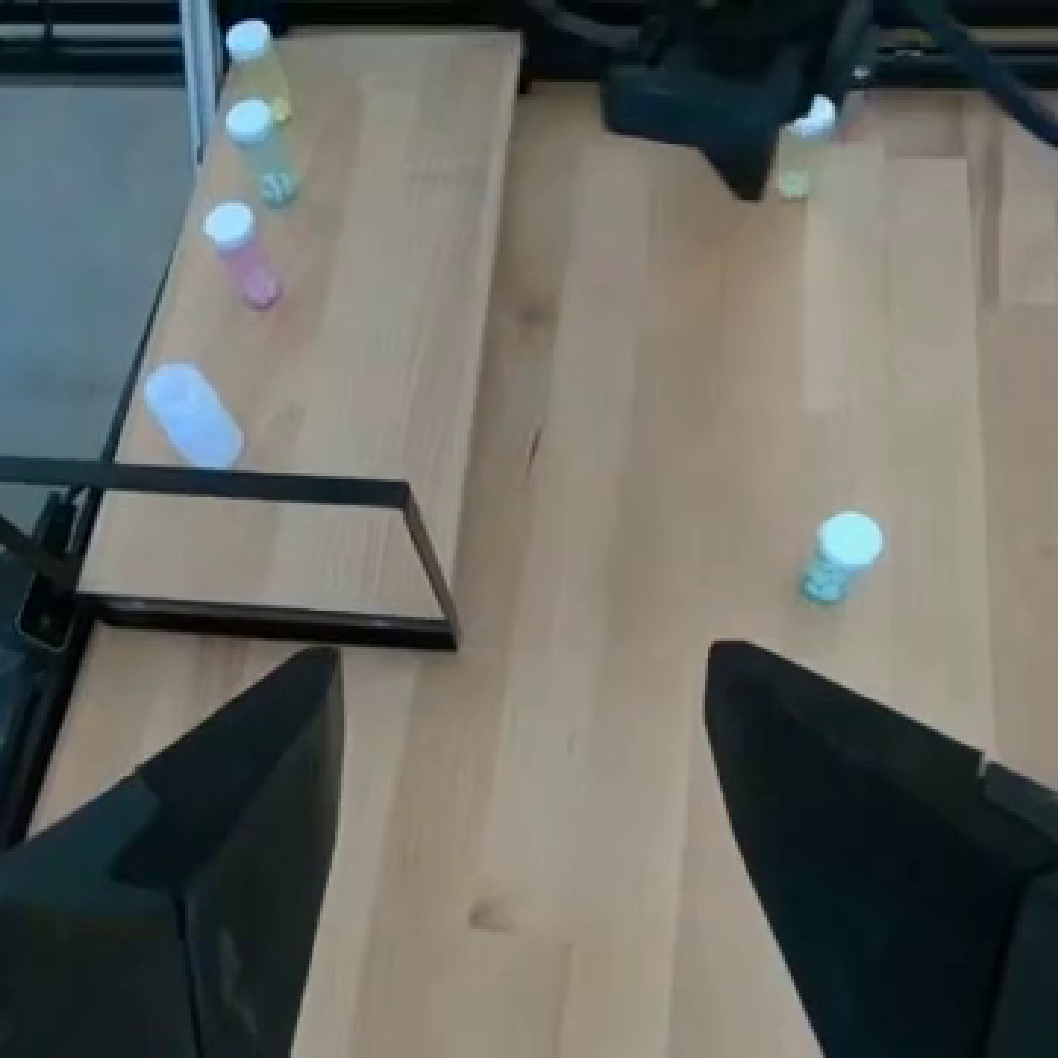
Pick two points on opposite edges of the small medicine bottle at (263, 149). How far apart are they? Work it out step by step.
Real size: about 6.6 cm
Edge pixels: (241, 105), (290, 202)
Size in pixels = sqrt((290 - 241)^2 + (202 - 105)^2) = 109 px
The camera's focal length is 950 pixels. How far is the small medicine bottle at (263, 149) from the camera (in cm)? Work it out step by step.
Depth = focal length * real size / size in pixels = 950 * 6.6 / 109 = 57.5 cm
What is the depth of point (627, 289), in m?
0.582
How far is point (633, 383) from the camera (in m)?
0.554
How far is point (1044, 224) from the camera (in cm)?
55.8
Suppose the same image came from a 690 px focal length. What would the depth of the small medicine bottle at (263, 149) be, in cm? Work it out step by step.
Depth = focal length * real size / size in pixels = 690 * 6.6 / 109 = 41.8 cm
